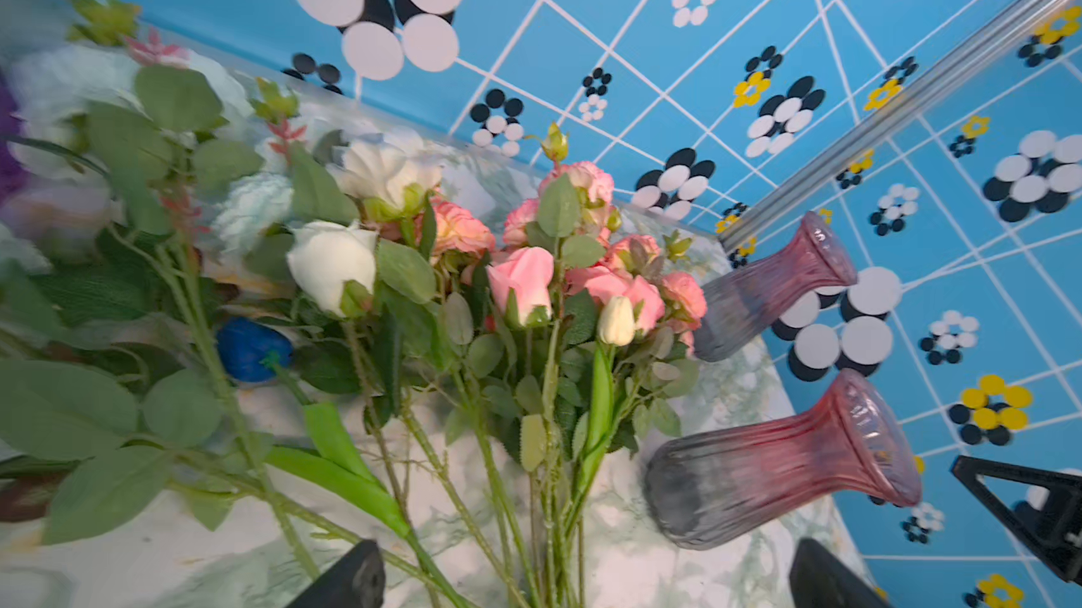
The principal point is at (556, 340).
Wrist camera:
Operator: Along the camera axes (x right, y down, z forward), how far is the broad green leaf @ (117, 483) from the camera in each direction? Give signed values in inches.
Robot: [-8.1, 2.6, 7.4]
Operator: What is the camera-relative position of the ribbed pink vase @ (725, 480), in inches, with the axes x right, y down, z forward?
Robot: [5.4, 5.5, 15.7]
Operator: Where in 3D space is the pink bloom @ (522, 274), relative to the camera? Use the camera axes x right, y down, z forward and give the answer in inches.
Robot: [-1.7, -1.4, 13.2]
